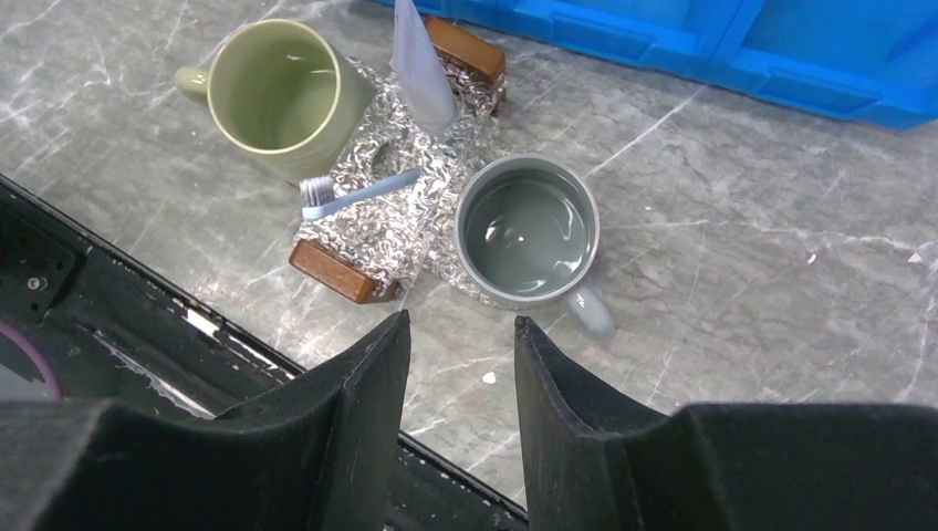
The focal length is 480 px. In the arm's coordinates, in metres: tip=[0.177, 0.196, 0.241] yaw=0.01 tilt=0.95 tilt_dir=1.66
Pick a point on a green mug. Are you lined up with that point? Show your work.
Green mug: pixel (281, 89)
Going straight down, the gripper lands at: (503, 308)
Offset right in the image ~ -0.171 m
Offset up in the image ~ 0.171 m
Image right, in the arm's axes = (cos(yaw), sin(yaw)) = (cos(0.01), sin(0.01)) = (1.000, 0.010)
Image up, in the arm's axes = (-sin(yaw), cos(yaw)) = (-0.010, 1.000)
Move = offset right * image right + offset up * image up = -0.171 * (1.000, 0.010) + 0.171 * (-0.010, 1.000) = (-0.173, 0.169) m
Target = tip + move = (0.177, 0.196) + (-0.173, 0.169) = (0.004, 0.365) m
Length of the move = sqrt((-0.173)**2 + 0.169**2) = 0.242 m
Lined up (within 0.02 m)? 0.242 >= 0.02, so no
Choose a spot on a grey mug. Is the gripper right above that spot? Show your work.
Grey mug: pixel (525, 207)
Going straight down, the gripper lands at: (503, 308)
Offset right in the image ~ 0.018 m
Offset up in the image ~ 0.076 m
Image right, in the arm's axes = (cos(yaw), sin(yaw)) = (cos(0.01), sin(0.01)) = (1.000, 0.010)
Image up, in the arm's axes = (-sin(yaw), cos(yaw)) = (-0.010, 1.000)
Move = offset right * image right + offset up * image up = 0.018 * (1.000, 0.010) + 0.076 * (-0.010, 1.000) = (0.017, 0.076) m
Target = tip + move = (0.177, 0.196) + (0.017, 0.076) = (0.194, 0.272) m
Length of the move = sqrt(0.017**2 + 0.076**2) = 0.078 m
Lined up (within 0.02 m)? 0.078 >= 0.02, so no
